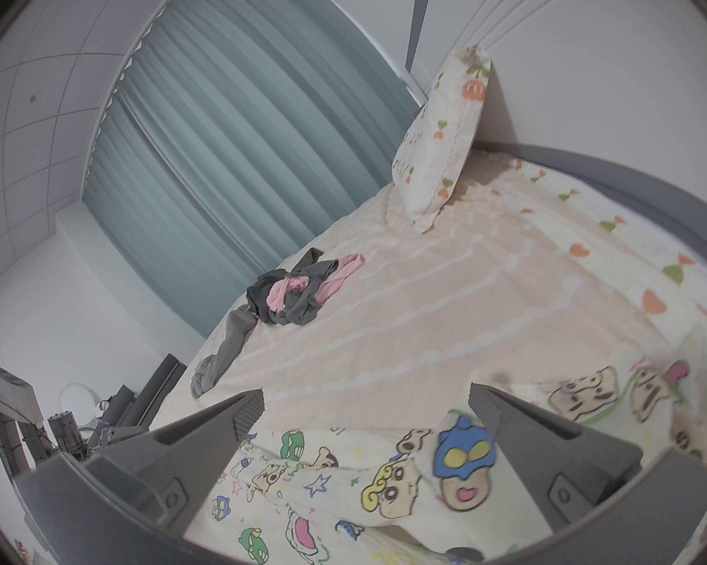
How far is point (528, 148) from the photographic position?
347mm

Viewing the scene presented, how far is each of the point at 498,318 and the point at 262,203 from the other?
5.534 feet

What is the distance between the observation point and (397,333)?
0.261 m

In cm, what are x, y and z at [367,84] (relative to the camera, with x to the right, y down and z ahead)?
(7.4, -122.2, 106.5)

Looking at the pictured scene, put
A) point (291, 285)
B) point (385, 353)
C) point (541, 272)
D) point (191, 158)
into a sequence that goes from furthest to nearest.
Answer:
point (191, 158) → point (291, 285) → point (385, 353) → point (541, 272)

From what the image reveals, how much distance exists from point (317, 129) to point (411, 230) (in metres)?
1.189

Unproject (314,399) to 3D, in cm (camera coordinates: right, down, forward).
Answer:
(-5.0, 15.1, 26.0)

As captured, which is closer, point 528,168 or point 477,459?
point 477,459

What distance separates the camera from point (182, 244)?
1.761m

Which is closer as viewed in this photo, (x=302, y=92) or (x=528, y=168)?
(x=528, y=168)

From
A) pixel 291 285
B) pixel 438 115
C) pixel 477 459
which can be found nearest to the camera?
pixel 477 459

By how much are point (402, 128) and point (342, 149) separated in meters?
0.420

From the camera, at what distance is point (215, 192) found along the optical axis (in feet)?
4.875

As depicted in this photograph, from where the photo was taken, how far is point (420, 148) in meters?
0.445

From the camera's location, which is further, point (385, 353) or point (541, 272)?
point (385, 353)

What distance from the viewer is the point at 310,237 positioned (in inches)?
64.68

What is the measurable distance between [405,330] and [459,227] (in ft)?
0.721

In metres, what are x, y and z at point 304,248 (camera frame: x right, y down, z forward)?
(-0.292, -0.203, 1.296)

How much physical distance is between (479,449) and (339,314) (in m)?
0.320

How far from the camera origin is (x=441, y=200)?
0.439m

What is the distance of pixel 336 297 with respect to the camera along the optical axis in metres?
0.474

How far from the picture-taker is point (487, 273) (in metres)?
0.234

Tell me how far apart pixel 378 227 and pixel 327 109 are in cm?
111.2
